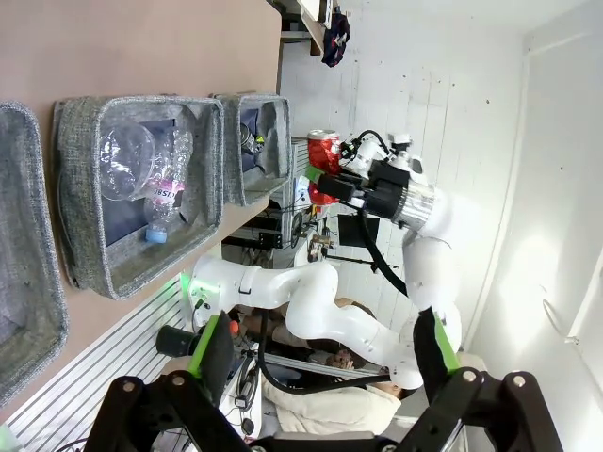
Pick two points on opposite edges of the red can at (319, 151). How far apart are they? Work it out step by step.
Actual span: about 5.1 cm
Edges: (308, 152), (339, 151)
Span in pixels = sqrt((339 - 308)^2 + (152 - 151)^2) = 31 px
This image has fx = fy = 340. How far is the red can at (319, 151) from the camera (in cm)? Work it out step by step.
Distance from the camera = focal length * actual span / span in pixels = 340 * 5.1 / 31 = 55.9 cm
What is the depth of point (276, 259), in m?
2.264
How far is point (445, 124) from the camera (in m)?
3.173
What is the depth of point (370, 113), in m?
3.327
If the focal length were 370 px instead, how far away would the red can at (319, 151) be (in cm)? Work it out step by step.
Distance from the camera = focal length * actual span / span in pixels = 370 * 5.1 / 31 = 60.9 cm
